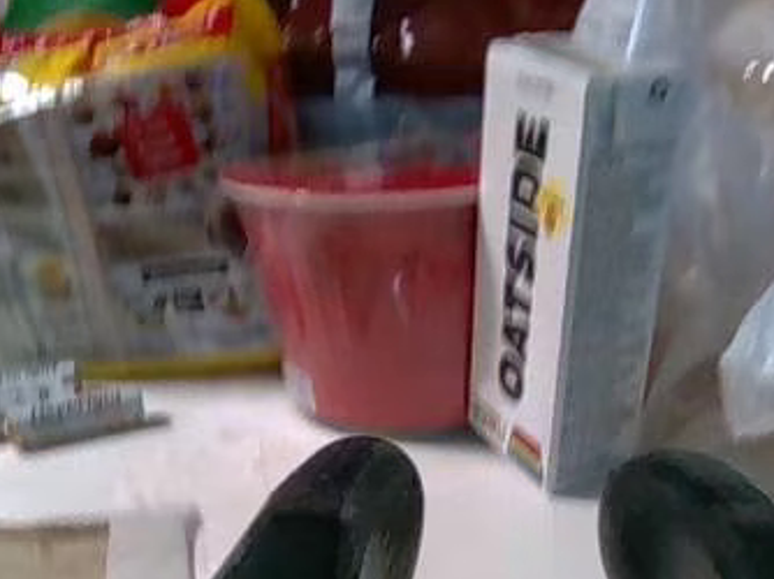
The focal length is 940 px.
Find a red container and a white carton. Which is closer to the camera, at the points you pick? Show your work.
Red container: pixel (362, 235), depth ≈ 27.6 cm
White carton: pixel (578, 126), depth ≈ 22.0 cm
Depths: 22.0 < 27.6
Closer to the camera: white carton
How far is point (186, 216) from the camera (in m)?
0.34
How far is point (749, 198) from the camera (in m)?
0.25
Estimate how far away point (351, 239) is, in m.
0.28
